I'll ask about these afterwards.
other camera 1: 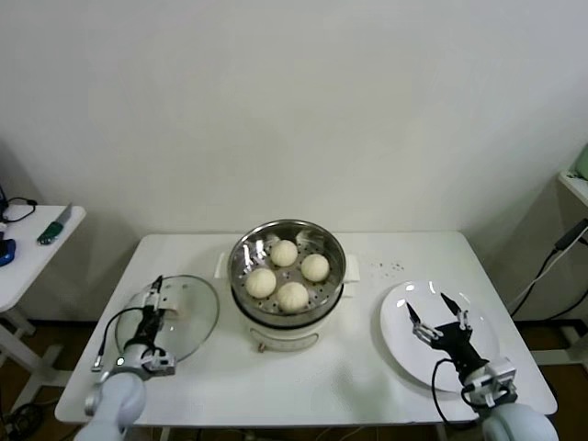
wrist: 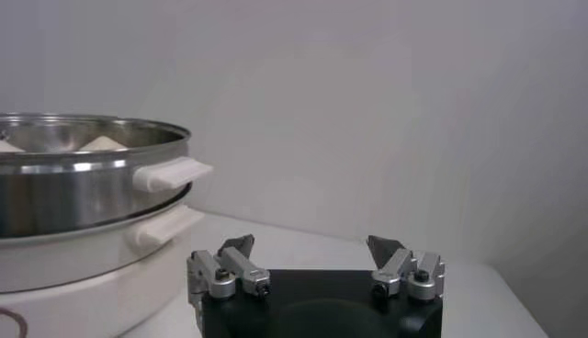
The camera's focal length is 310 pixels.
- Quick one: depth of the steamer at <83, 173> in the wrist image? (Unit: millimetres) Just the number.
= 268
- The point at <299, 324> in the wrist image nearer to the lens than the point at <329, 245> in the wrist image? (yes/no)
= Yes
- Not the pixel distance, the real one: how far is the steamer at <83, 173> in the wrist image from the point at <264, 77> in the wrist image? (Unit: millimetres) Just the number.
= 412
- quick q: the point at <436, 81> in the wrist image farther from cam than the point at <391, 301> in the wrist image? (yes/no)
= Yes
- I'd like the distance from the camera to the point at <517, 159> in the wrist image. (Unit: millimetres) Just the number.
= 547
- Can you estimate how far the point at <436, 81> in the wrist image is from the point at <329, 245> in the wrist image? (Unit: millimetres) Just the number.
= 368
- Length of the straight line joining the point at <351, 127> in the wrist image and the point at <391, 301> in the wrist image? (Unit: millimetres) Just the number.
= 481
